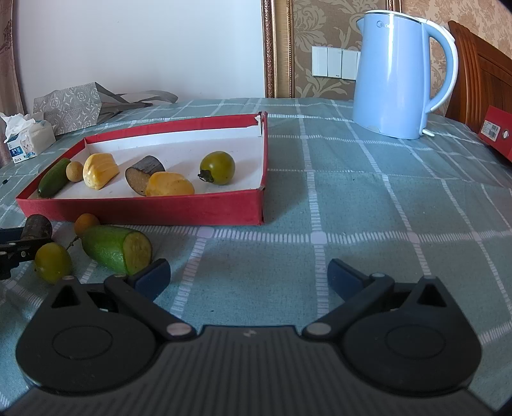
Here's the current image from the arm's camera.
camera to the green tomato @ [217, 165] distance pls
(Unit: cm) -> The estimated depth of the green tomato @ [217, 165] from the camera is 22.4 cm.
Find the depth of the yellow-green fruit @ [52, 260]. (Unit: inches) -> Seen from the camera, the yellow-green fruit @ [52, 260] lies at a depth of 5.2 in.
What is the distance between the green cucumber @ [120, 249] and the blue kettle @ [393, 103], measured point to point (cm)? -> The real-world distance between the green cucumber @ [120, 249] and the blue kettle @ [393, 103] is approximately 43.9 cm.
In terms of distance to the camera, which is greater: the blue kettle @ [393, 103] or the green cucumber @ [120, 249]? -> Between the green cucumber @ [120, 249] and the blue kettle @ [393, 103], the one that lies farther from the camera is the blue kettle.
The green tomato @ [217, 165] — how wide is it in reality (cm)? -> The green tomato @ [217, 165] measures 3.4 cm across.
